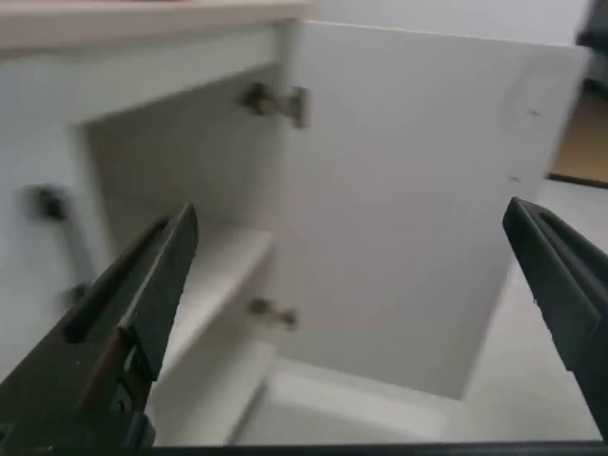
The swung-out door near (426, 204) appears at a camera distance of 64.9 centimetres.
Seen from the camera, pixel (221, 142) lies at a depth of 68.7 centimetres.
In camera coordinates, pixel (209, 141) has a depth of 69.2 centimetres.
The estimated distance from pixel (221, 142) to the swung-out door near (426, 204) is 34.7 centimetres.
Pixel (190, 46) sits 39.8 centimetres from the camera.
